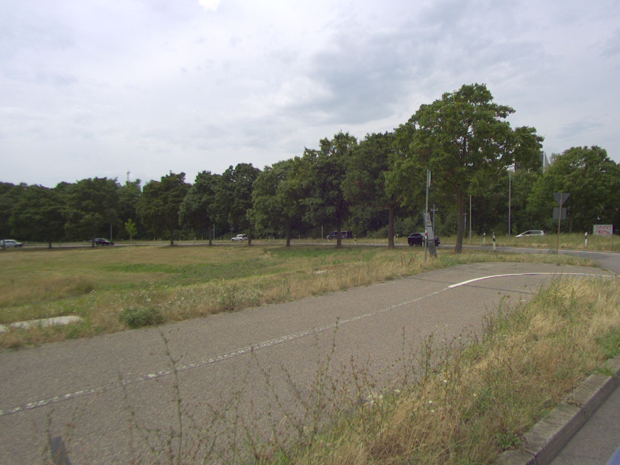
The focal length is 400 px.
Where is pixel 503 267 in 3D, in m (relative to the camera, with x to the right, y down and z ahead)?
(6.98, 1.20, 14.01)

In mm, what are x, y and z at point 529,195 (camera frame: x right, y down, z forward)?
(37519, -6106, 66084)

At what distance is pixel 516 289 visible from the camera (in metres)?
8.74

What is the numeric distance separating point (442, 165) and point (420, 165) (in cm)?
128

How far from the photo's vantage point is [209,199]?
235 feet

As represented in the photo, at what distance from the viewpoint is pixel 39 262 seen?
7181cm

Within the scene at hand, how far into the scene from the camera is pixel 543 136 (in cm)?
2327

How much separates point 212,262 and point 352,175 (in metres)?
21.1

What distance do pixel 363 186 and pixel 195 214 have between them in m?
47.7

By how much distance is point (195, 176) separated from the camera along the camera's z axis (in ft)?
245

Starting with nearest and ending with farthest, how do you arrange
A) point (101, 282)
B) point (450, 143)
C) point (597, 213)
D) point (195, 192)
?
point (450, 143) < point (101, 282) < point (597, 213) < point (195, 192)

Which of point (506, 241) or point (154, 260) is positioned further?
point (154, 260)

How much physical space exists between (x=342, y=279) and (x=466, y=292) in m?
2.73

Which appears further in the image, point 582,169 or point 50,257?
point 50,257

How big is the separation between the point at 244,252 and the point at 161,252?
21567mm

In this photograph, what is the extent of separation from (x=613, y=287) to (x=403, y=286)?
4.36 metres

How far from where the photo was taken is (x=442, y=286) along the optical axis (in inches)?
351

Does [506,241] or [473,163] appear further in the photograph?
[506,241]

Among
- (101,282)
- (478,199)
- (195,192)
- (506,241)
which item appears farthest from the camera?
(195,192)

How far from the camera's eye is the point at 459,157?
994 inches

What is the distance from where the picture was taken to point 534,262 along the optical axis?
1614cm

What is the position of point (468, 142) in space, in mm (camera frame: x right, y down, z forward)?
(9638, -5281, 23684)

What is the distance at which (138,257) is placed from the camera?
65.2m
